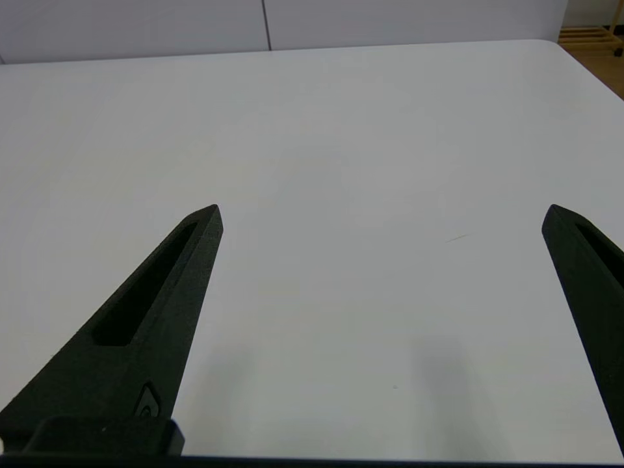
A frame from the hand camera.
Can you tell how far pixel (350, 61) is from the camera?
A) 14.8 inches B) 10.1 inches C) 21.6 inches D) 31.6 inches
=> C) 21.6 inches
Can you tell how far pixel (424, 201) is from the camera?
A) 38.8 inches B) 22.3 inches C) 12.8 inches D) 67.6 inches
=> C) 12.8 inches
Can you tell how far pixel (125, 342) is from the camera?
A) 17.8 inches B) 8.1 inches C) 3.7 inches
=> C) 3.7 inches
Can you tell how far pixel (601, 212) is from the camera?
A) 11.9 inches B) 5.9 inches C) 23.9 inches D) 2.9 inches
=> A) 11.9 inches
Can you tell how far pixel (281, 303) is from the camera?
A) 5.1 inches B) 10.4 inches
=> B) 10.4 inches
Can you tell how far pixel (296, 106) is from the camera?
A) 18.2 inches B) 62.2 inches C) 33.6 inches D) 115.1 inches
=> A) 18.2 inches
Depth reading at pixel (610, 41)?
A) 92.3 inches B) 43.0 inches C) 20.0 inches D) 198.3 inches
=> A) 92.3 inches
